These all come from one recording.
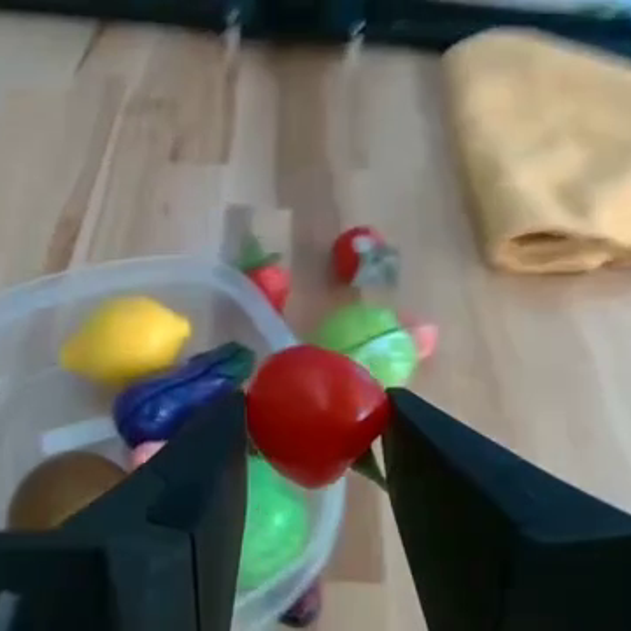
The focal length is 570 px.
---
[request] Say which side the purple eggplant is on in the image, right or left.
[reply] left
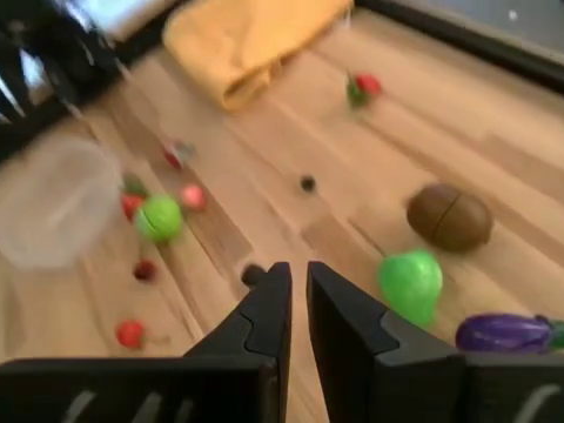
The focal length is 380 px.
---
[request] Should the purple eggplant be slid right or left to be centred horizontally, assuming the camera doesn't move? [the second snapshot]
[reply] left
